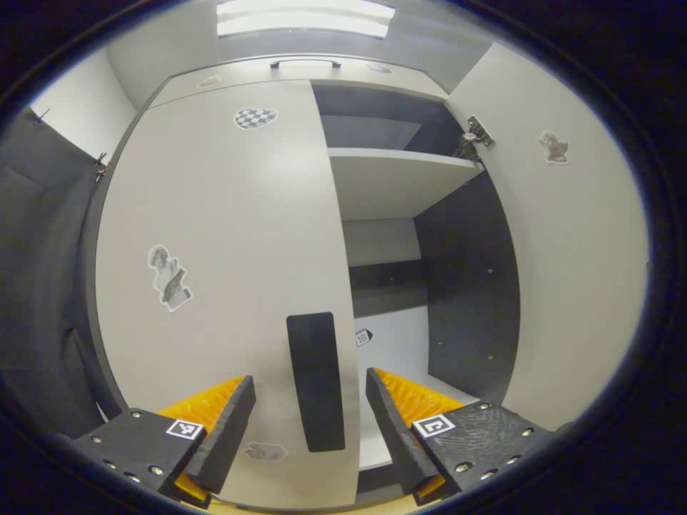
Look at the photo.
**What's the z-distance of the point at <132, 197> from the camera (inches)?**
Around 6.7 in.

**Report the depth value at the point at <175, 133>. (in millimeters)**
Around 195 mm.

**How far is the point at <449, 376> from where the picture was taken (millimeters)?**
Around 426 mm.

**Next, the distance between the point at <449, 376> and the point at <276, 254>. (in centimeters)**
Around 50.1 cm.

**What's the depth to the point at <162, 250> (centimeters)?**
Around 16.4 cm.

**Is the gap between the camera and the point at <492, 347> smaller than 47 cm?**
Yes.

